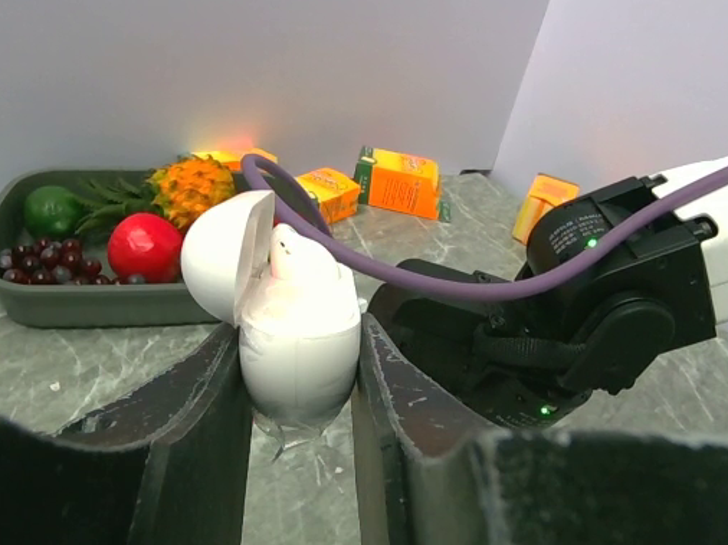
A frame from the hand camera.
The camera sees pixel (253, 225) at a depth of 4 in.
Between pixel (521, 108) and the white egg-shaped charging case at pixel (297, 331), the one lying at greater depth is pixel (521, 108).
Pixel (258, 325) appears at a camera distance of 4 in.
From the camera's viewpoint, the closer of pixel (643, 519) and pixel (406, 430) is pixel (643, 519).
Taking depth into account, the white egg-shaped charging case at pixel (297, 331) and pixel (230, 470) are 1 in apart.
